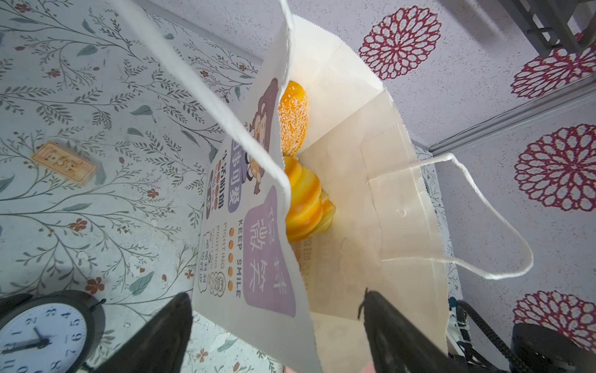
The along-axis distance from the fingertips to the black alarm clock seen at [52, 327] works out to 7cm.
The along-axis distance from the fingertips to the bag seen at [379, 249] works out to 9cm.
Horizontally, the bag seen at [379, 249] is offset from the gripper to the right.
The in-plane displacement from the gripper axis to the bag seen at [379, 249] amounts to 10cm to the right and 6cm down.
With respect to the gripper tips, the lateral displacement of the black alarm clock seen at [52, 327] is 24cm to the left.
